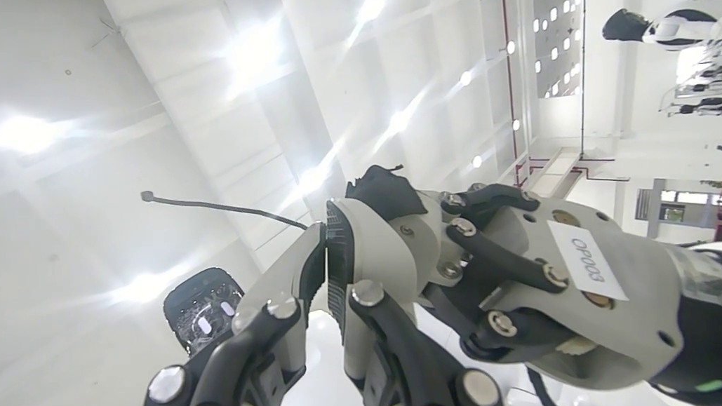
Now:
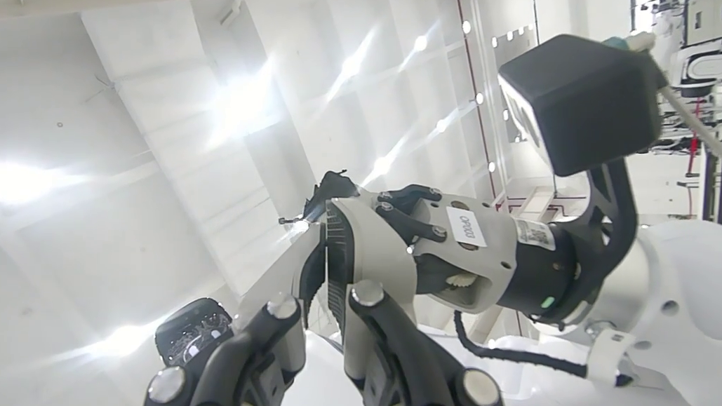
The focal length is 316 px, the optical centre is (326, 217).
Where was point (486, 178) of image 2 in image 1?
[509, 137]
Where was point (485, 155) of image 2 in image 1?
[510, 111]
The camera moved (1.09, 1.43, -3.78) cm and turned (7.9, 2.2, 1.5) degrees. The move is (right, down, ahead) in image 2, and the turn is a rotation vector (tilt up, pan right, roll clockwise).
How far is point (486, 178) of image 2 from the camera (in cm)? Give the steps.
In image 1: (509, 137)
Lens distortion: small
Without the rotation = (509, 137) rotated by (-7.9, -2.2, -1.5) degrees = (487, 179)
Parallax in x = 487 - 486 = 1 px, too small to triangulate
Depth ≈ 646.2 cm
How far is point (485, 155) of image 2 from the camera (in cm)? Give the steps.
In image 1: (510, 111)
Lens distortion: small
Without the rotation = (510, 111) rotated by (-7.9, -2.2, -1.5) degrees = (486, 155)
Parallax in x = 486 - 485 = 1 px, too small to triangulate
Depth ≈ 638.1 cm
